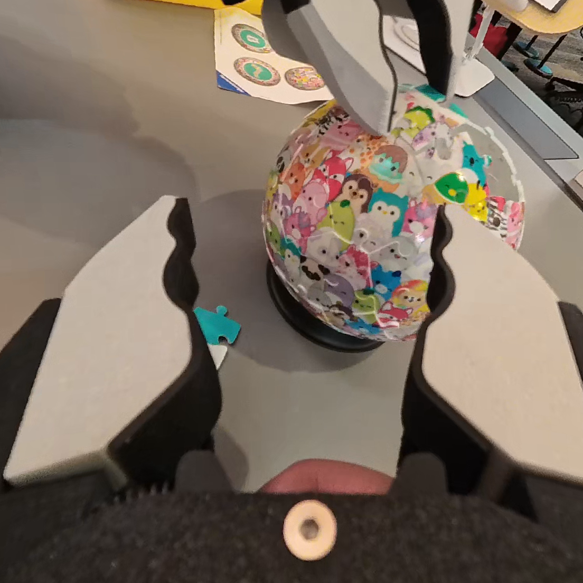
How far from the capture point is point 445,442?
0.071 metres

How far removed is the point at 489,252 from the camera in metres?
0.098

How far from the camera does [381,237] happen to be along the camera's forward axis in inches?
6.33

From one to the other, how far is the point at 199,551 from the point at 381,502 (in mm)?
22

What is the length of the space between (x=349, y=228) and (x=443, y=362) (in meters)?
0.097

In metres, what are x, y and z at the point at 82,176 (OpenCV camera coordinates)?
(-0.124, -0.071, 0.255)

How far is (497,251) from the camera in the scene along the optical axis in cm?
9.9

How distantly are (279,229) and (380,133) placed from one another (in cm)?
6.1

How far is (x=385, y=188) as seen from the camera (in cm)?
15.7

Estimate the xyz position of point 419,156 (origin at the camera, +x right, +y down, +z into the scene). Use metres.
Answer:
(0.050, -0.053, 0.156)

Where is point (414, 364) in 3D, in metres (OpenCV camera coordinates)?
(0.022, 0.012, 0.075)

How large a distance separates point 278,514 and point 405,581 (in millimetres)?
15

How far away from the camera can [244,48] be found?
399mm

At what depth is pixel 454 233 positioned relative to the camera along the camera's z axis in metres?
0.106

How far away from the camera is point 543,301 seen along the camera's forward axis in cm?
8.5

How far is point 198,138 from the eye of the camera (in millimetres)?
306
